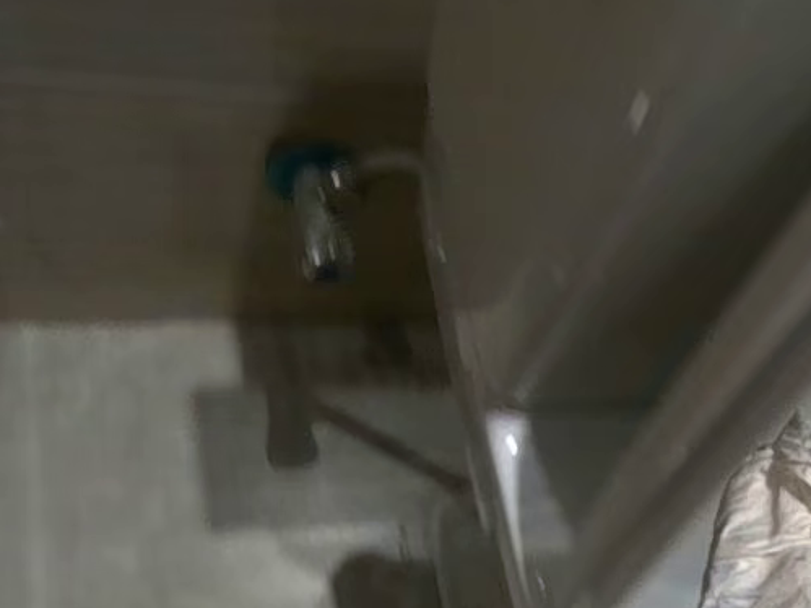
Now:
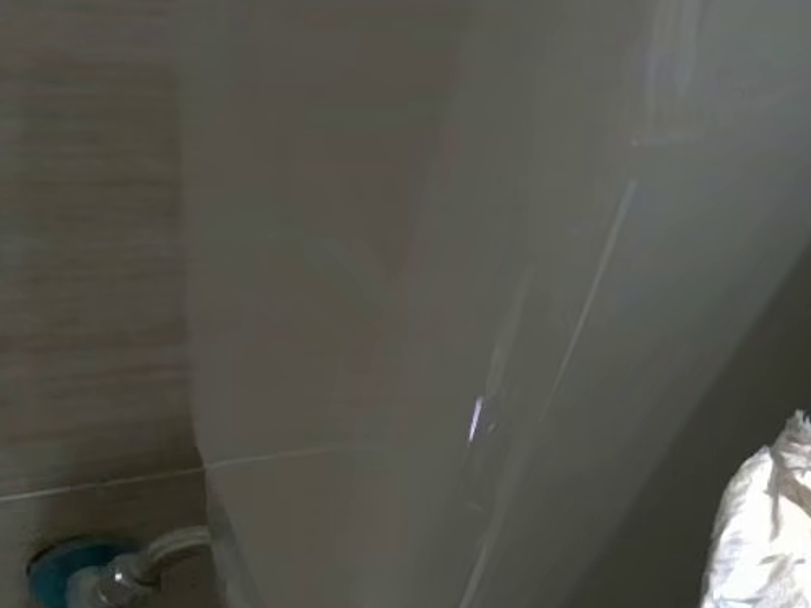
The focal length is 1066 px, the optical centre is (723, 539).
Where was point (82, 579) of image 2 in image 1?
[306, 175]
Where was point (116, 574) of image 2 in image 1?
[333, 178]
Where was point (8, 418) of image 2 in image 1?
[273, 26]
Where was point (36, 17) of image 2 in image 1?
out of view
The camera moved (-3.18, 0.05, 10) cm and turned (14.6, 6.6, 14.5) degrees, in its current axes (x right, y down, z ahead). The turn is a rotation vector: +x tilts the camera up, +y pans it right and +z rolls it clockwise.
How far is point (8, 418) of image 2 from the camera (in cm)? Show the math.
In image 1: (273, 26)
Lens distortion: too large to triangulate
Depth by eye: about 44.5 cm
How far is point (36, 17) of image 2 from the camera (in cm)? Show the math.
In image 1: out of view, so can't triangulate
Depth by eye: about 33.8 cm
